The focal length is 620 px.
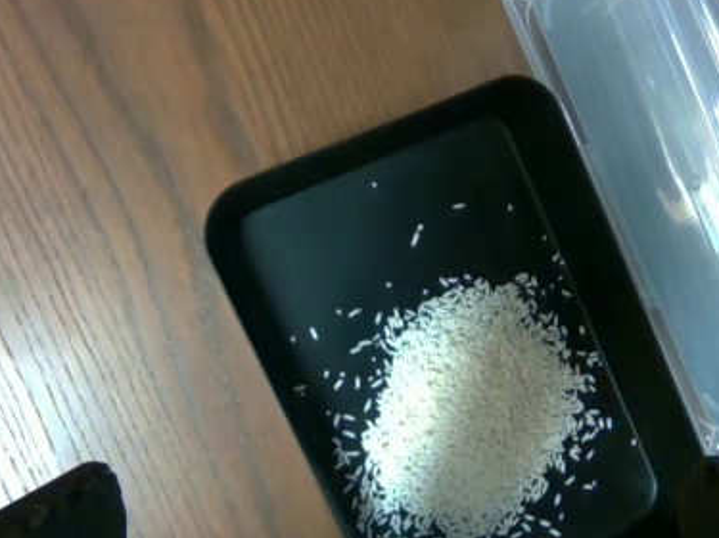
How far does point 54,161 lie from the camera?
0.950 ft

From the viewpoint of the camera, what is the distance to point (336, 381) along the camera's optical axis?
1.027ft

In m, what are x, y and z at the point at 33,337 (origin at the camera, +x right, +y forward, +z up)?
(-0.145, 0.286, -0.031)

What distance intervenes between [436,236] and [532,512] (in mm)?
160

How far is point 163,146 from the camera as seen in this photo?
11.78 inches

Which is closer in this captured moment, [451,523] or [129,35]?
[129,35]

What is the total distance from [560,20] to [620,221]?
115 mm

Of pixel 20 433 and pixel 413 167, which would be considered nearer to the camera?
pixel 20 433

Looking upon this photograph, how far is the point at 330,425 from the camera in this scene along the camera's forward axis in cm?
31.2

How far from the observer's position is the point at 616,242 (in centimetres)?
31.2

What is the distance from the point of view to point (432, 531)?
12.62 inches

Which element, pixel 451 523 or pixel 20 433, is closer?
pixel 20 433

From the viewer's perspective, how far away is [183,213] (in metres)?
0.300

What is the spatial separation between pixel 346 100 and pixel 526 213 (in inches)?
4.53

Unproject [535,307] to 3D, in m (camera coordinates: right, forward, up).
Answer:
(0.098, 0.338, -0.021)

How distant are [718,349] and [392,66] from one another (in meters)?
0.233

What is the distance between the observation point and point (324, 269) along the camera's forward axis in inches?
12.36

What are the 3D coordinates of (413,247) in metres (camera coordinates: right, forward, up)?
(0.029, 0.324, 0.011)

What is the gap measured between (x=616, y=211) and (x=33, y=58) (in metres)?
0.302

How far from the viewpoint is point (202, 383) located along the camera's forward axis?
300 mm

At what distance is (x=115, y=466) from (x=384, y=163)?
194mm
